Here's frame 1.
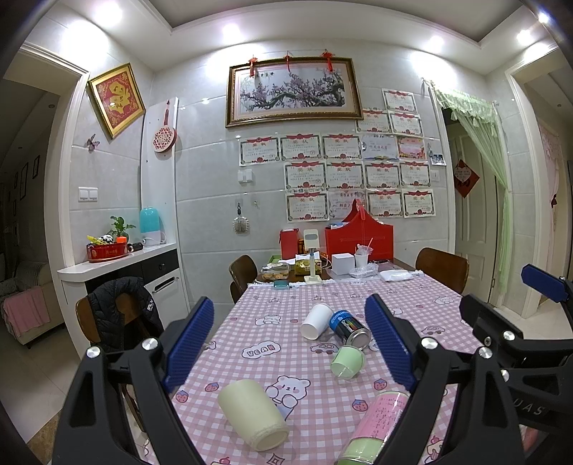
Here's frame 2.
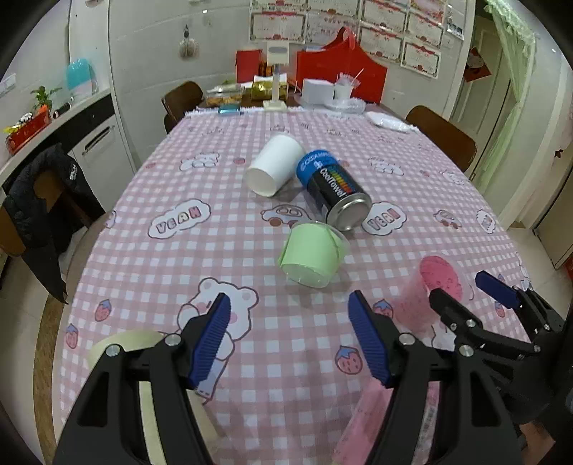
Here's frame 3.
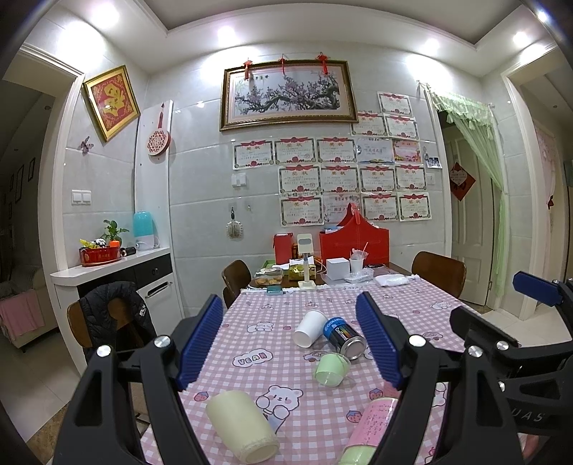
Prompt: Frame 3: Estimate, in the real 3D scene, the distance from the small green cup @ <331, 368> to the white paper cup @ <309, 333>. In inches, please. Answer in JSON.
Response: {"answer_in": 5.9}

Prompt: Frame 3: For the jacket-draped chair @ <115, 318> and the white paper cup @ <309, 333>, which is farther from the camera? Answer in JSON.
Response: {"answer": "jacket-draped chair"}

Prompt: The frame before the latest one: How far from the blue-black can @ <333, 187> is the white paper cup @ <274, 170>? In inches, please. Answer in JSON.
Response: {"answer_in": 3.5}

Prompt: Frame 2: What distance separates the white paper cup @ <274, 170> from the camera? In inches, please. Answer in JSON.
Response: {"answer_in": 11.5}

